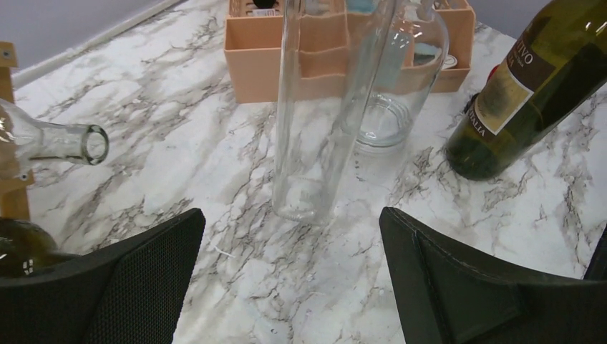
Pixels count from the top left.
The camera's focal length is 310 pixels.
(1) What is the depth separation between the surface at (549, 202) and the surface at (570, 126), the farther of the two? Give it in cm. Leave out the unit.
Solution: 6.0
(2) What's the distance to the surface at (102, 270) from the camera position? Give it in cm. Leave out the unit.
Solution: 7.6
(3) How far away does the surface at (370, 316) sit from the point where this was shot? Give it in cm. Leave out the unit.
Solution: 30.4
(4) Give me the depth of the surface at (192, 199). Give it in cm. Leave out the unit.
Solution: 36.2
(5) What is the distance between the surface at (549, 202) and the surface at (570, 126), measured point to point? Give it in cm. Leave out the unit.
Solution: 14.1
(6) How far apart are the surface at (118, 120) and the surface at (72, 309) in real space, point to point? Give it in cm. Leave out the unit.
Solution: 42.2
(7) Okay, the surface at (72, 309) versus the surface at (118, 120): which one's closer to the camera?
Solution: surface at (72, 309)
